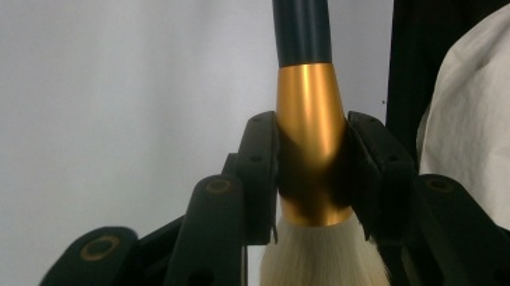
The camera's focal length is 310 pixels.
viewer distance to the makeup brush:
7.6 cm
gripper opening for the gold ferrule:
1.7 cm
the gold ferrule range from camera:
7.7 cm
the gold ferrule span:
4.1 cm
